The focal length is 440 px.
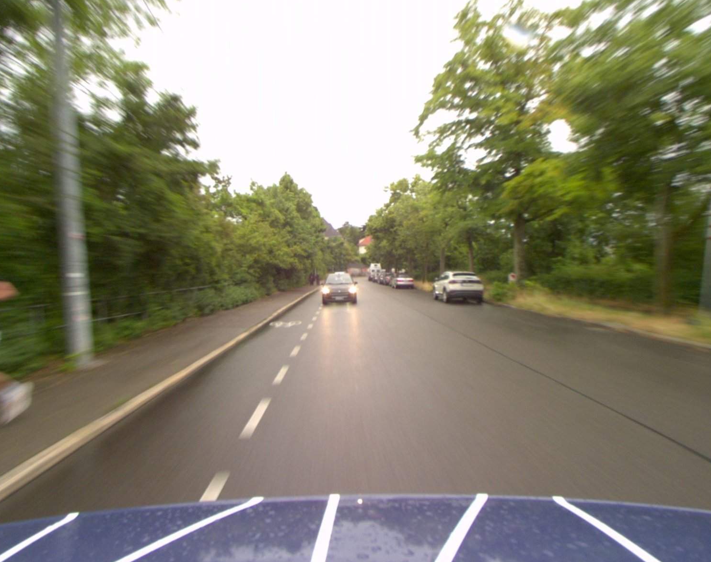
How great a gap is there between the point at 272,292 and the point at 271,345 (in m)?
18.0

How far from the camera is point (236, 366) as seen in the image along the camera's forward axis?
8.04m

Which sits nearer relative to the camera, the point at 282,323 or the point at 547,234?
the point at 282,323

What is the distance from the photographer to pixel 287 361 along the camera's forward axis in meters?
8.40

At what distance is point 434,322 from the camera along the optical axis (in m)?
13.7

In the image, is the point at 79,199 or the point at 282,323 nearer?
the point at 79,199

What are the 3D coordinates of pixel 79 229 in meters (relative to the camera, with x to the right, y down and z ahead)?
(-5.02, -0.92, 7.64)

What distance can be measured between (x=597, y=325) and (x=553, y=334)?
1.49 metres

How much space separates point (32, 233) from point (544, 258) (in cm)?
2482

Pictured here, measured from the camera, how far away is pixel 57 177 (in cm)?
609

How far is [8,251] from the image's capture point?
6.45 meters

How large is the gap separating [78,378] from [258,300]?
16.6 metres

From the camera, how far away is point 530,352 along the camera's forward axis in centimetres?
886

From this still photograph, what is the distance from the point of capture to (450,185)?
20.2 metres

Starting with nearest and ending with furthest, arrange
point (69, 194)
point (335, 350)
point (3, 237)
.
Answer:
point (3, 237)
point (69, 194)
point (335, 350)

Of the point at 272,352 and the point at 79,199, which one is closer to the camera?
the point at 79,199

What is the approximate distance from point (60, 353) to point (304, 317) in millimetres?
8887

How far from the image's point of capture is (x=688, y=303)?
14.8 m

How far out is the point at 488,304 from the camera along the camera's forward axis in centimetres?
2060

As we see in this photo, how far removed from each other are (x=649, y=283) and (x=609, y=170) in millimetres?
6470

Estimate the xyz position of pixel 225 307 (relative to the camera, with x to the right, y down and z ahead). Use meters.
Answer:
(-5.35, 1.09, 17.40)

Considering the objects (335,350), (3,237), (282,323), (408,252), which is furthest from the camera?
(408,252)

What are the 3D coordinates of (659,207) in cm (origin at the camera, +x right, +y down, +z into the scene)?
(806, -196, 1208)
